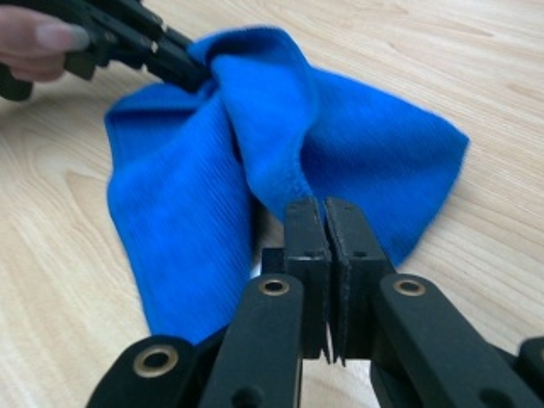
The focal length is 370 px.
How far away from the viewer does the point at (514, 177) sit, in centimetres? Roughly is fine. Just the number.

19

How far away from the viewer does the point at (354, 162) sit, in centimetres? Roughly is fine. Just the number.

18

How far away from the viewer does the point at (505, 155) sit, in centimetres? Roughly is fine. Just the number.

20

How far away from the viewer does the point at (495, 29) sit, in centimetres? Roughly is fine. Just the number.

27

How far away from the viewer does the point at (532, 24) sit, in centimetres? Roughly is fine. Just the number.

27

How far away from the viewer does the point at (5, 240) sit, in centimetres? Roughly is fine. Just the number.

21

